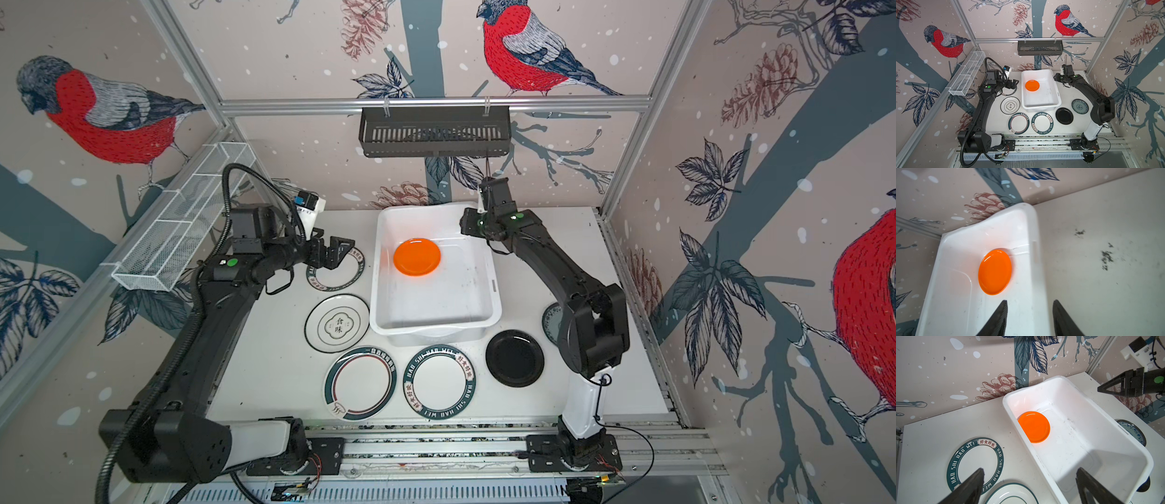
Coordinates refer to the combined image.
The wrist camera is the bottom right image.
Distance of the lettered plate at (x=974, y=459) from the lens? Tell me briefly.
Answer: 35.2 cm or so.
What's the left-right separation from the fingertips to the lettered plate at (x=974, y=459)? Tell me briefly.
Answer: Maybe 20.2 cm left.
